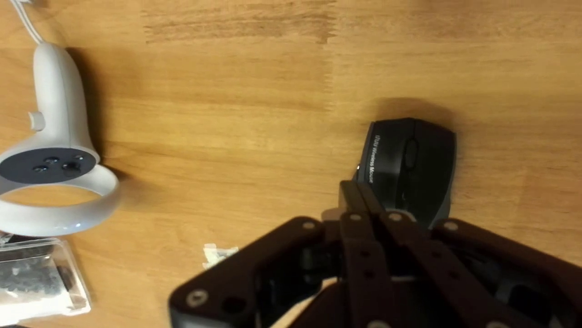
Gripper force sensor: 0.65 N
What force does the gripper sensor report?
0.65 N

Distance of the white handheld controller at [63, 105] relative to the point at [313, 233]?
229 millimeters

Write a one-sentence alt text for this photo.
A robot gripper reaches over a wooden surface holding a computer mouse, a VR-style controller with a ring, and a small clear plastic container.

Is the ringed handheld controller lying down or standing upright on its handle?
The controller is lying down on the wooden surface.

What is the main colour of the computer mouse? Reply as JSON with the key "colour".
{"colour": "black"}

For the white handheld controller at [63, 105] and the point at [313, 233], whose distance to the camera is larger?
The white handheld controller at [63, 105]

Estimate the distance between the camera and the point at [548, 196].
225 millimeters

